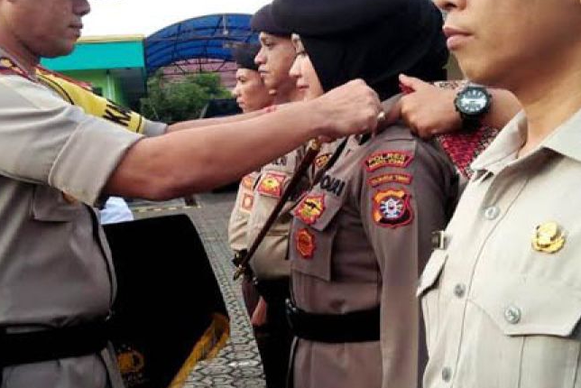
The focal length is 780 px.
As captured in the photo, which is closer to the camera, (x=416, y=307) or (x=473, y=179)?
(x=473, y=179)

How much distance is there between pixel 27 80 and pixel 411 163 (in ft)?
3.10

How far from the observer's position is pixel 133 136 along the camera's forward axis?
71.2 inches

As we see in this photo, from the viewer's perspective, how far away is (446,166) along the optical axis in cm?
197

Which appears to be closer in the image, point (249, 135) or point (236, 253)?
point (249, 135)

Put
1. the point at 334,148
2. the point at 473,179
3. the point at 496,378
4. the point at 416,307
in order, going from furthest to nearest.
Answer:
1. the point at 334,148
2. the point at 416,307
3. the point at 473,179
4. the point at 496,378

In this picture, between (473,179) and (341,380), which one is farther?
(341,380)

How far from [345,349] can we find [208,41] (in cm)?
2574

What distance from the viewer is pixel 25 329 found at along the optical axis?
1.92 metres

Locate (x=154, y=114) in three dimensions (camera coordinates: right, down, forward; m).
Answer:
(-6.05, -3.55, 34.53)

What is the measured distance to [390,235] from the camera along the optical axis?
184 centimetres

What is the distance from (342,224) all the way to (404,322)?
13.2 inches

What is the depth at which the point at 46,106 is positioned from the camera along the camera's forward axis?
69.9 inches

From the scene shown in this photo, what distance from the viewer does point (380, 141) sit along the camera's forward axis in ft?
6.60

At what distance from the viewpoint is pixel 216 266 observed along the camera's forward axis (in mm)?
10010

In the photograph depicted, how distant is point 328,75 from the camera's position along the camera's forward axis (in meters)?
2.23

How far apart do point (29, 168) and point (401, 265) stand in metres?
0.89

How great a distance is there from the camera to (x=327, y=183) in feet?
6.93

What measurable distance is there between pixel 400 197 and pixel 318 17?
0.59 metres

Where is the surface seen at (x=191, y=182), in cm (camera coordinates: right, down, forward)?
(-23, -3, 181)

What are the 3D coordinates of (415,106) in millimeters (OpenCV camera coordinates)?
(307, -216, 1938)

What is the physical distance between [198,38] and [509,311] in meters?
25.9

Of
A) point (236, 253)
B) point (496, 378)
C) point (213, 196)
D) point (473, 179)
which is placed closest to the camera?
point (496, 378)
